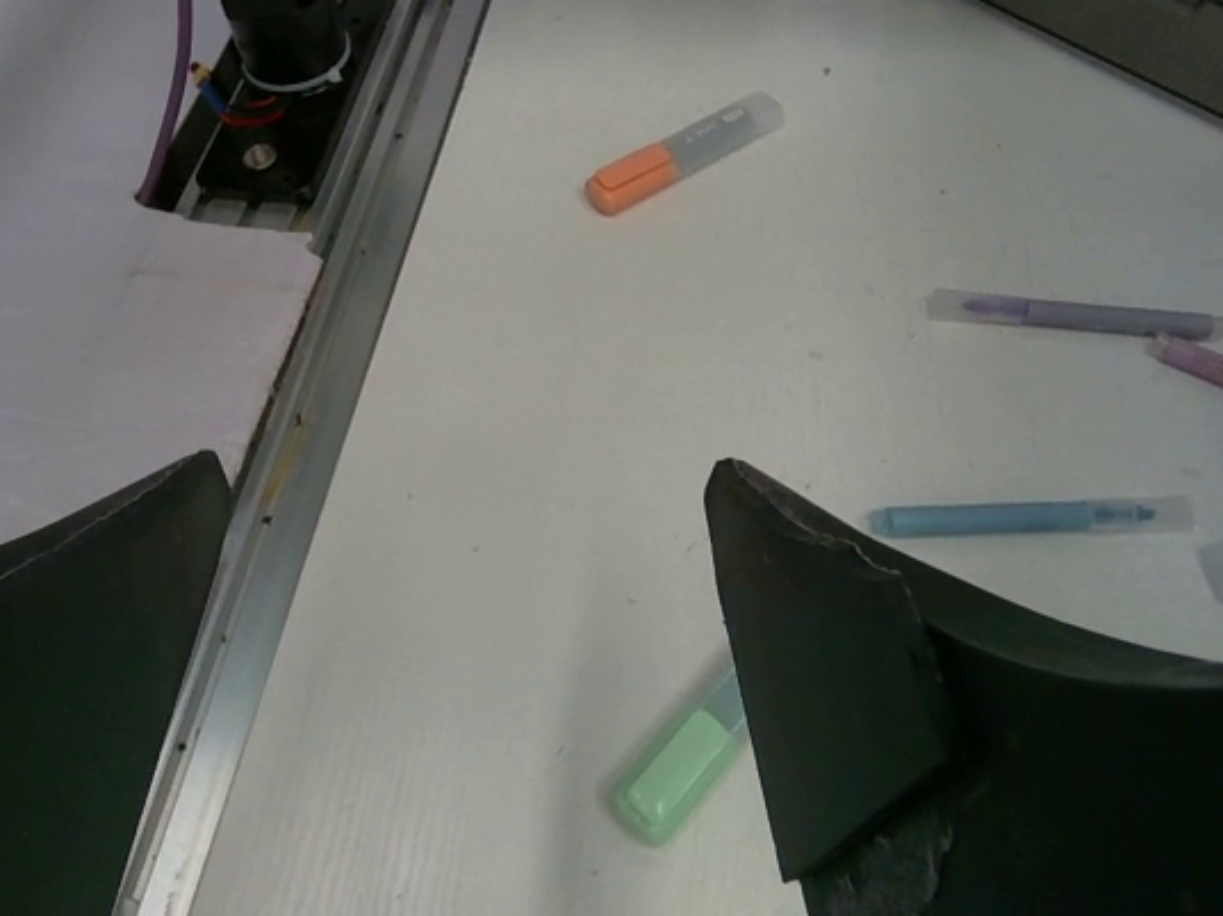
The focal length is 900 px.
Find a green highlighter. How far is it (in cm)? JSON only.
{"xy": [677, 769], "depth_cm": 30.0}
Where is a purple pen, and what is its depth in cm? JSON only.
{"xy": [1071, 313], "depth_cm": 39.1}
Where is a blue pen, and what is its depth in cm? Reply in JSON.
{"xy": [1025, 516], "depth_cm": 34.4}
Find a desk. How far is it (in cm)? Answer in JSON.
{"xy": [527, 345], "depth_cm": 42.0}
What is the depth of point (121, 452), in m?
0.405
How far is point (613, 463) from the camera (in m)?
0.382
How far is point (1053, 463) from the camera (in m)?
0.362
